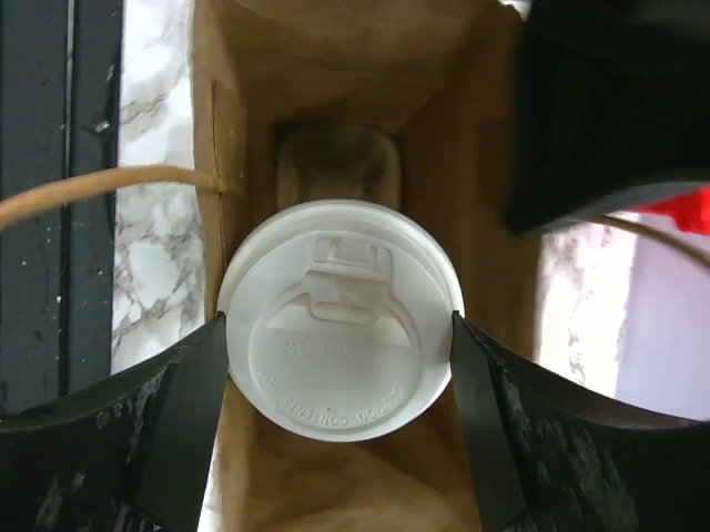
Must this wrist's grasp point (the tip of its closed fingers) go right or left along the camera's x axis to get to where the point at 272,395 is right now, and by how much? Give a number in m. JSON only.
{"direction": "left", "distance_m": 0.024}

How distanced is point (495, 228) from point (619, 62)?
0.102 metres

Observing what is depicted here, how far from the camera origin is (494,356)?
103 millimetres

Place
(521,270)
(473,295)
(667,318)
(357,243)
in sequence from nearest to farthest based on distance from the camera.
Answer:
(357,243) → (521,270) → (473,295) → (667,318)

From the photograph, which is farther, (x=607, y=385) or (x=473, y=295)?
(x=607, y=385)

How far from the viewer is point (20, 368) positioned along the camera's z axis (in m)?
0.346

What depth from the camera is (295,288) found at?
14.3 centimetres

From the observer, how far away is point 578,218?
14.0 centimetres

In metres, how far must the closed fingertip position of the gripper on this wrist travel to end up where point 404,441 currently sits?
0.091

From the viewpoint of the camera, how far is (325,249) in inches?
5.52

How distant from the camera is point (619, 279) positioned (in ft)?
2.187

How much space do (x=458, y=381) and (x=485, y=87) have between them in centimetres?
12.9

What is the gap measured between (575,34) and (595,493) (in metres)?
0.102

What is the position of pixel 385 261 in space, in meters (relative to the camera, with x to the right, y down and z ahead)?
(0.009, -0.002, 0.141)

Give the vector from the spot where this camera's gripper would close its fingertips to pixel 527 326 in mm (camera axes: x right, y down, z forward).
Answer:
(74, 4, 24)

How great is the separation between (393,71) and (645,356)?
649 millimetres

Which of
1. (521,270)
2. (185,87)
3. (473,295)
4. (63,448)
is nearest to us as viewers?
(63,448)

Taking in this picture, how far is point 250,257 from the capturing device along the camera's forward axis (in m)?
0.142

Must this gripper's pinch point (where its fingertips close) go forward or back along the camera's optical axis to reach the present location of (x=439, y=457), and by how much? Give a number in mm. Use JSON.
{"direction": "forward", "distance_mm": 47}

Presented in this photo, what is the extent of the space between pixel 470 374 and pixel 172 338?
34.2 centimetres

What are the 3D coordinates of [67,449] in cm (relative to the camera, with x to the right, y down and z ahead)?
(-4.2, 2.6, 6.2)

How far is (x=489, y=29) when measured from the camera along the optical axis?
6.53 inches

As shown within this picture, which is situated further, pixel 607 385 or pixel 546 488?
pixel 607 385

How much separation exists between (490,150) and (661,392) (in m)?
0.635

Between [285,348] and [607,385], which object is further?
[607,385]

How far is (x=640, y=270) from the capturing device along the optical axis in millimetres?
671

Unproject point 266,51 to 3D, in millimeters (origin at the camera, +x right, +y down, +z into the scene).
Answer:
(-41, -97, 194)
